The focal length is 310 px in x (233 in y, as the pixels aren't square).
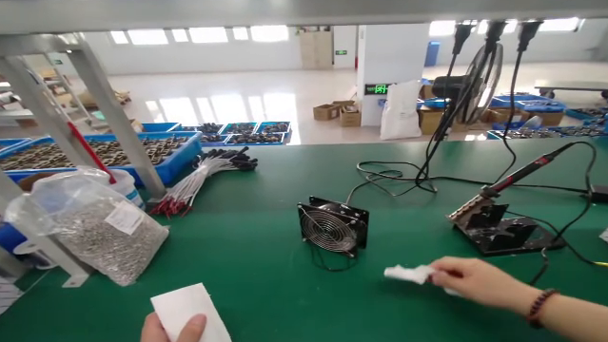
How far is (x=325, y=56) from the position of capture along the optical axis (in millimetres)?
8645

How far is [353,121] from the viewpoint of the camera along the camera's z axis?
387.0 centimetres

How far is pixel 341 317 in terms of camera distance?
0.39 m

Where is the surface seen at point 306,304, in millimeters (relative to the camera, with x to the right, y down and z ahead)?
(3, 263, 414)

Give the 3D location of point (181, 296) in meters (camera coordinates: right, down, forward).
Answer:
(-0.145, 0.195, 0.335)

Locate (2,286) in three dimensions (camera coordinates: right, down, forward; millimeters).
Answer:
(-467, 238, 464)

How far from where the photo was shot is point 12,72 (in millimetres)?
661

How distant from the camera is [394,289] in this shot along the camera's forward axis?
43.2 cm

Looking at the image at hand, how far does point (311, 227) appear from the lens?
53.3 centimetres

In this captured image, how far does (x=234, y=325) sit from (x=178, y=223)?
14.10 inches

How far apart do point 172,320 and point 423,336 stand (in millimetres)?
317

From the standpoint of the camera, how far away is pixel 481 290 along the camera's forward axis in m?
0.32

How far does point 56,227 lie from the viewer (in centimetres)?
44.8

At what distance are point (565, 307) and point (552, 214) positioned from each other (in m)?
0.43

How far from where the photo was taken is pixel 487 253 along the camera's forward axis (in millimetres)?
478

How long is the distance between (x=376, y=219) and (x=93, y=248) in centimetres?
53.7
